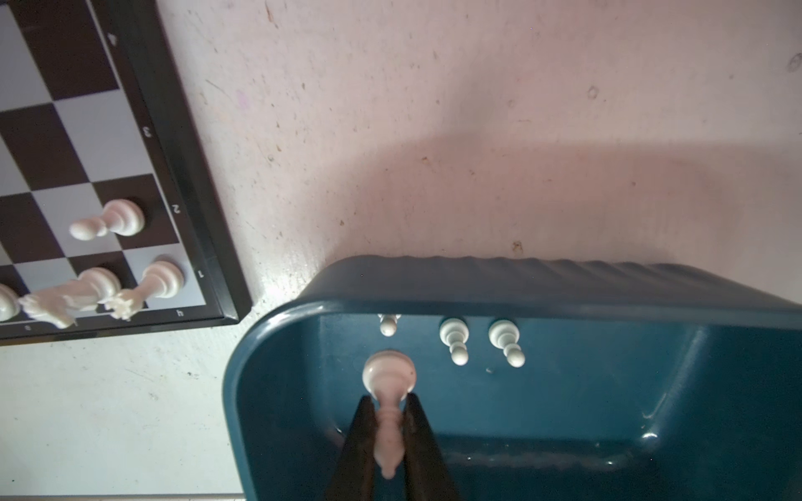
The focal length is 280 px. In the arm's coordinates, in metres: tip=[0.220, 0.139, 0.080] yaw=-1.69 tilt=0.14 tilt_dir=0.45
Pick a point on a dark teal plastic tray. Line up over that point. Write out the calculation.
Dark teal plastic tray: pixel (650, 404)
Spot straight below the gripper: (389, 328)
Offset right in the image ≈ 0.159 m
Offset up in the image ≈ -0.063 m
Image right, in the arm's axes = (cos(yaw), sin(yaw)) = (cos(-1.69), sin(-1.69)) = (-0.119, -0.993)
Image up, in the arm's axes = (-sin(yaw), cos(yaw)) = (0.993, -0.119)
Move = offset right × image right + offset up × image up = 0.159 × (-0.119, -0.993) + (-0.063) × (0.993, -0.119) = (-0.081, -0.150) m
Target = tip + move = (0.220, 0.139) + (-0.081, -0.150) = (0.139, -0.011) m
Length of the move = √((-0.081)² + (-0.150)²) = 0.170 m
Lined up before the move (within 0.02 m)? 0.170 ≥ 0.02, so no
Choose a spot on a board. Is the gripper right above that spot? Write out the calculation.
Board: pixel (98, 136)
Spot straight below the gripper: (389, 328)
Offset right in the image ≈ -0.126 m
Offset up in the image ≈ 0.081 m
Image right, in the arm's axes = (cos(yaw), sin(yaw)) = (cos(-1.69), sin(-1.69)) = (-0.119, -0.993)
Image up, in the arm's axes = (-sin(yaw), cos(yaw)) = (0.993, -0.119)
Move = offset right × image right + offset up × image up = -0.126 × (-0.119, -0.993) + 0.081 × (0.993, -0.119) = (0.095, 0.115) m
Target = tip + move = (0.220, 0.139) + (0.095, 0.115) = (0.315, 0.254) m
Length of the move = √(0.095² + 0.115²) = 0.149 m
Lined up (within 0.02 m)? 0.149 ≥ 0.02, so no
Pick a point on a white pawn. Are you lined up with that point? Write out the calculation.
White pawn: pixel (121, 220)
Spot straight below the gripper: (389, 328)
Offset right in the image ≈ -0.120 m
Offset up in the image ≈ 0.048 m
Image right, in the arm's axes = (cos(yaw), sin(yaw)) = (cos(-1.69), sin(-1.69)) = (-0.119, -0.993)
Image up, in the arm's axes = (-sin(yaw), cos(yaw)) = (0.993, -0.119)
Move = offset right × image right + offset up × image up = -0.120 × (-0.119, -0.993) + 0.048 × (0.993, -0.119) = (0.062, 0.113) m
Target = tip + move = (0.220, 0.139) + (0.062, 0.113) = (0.282, 0.252) m
Length of the move = √(0.062² + 0.113²) = 0.129 m
Lined up (within 0.02 m)? 0.129 ≥ 0.02, so no
